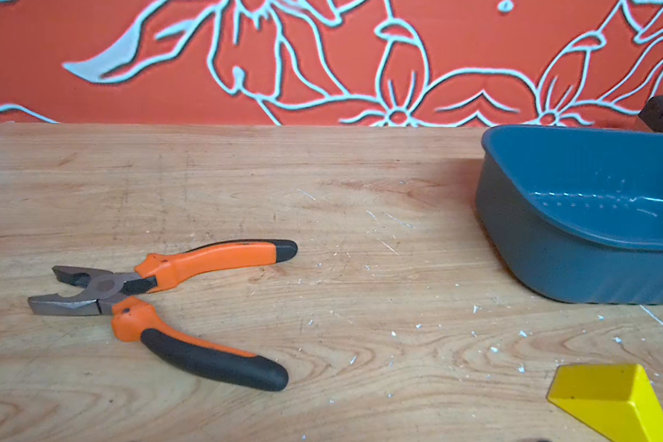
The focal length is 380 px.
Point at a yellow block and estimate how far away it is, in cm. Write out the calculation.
Position in the image: (604, 393)
Edge pixels: (604, 434), (644, 371)
Size in pixels = sqrt((644 - 604)**2 + (434 - 371)**2) = 75 px
True size ~ 3.7 cm
Distance from the camera = focal length * true size / size in pixels = 380 * 3.7 / 75 = 18.7 cm
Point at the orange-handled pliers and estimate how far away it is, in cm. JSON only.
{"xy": [225, 365], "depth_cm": 19.7}
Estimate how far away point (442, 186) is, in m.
0.39
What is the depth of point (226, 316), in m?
0.24
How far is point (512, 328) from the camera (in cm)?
25.4
